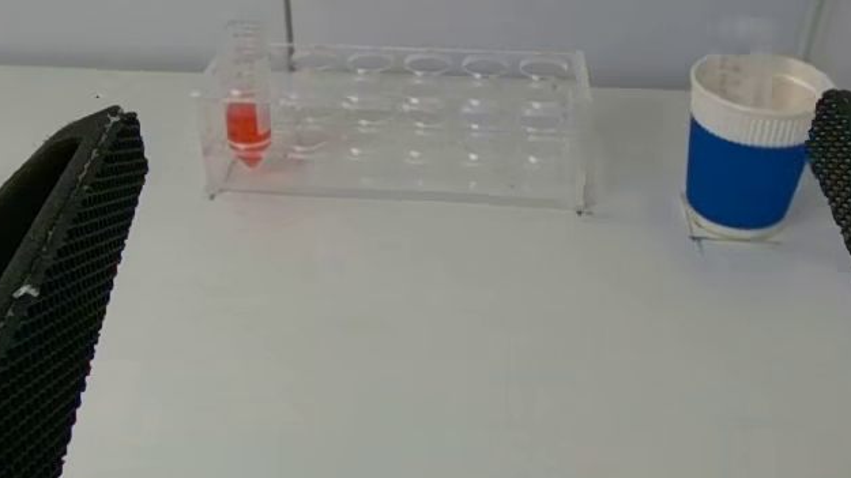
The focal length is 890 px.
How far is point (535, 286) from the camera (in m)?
0.479
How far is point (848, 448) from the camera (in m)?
0.385
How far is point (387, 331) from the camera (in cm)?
45.0
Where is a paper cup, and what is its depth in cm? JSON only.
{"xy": [749, 120], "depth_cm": 46.5}
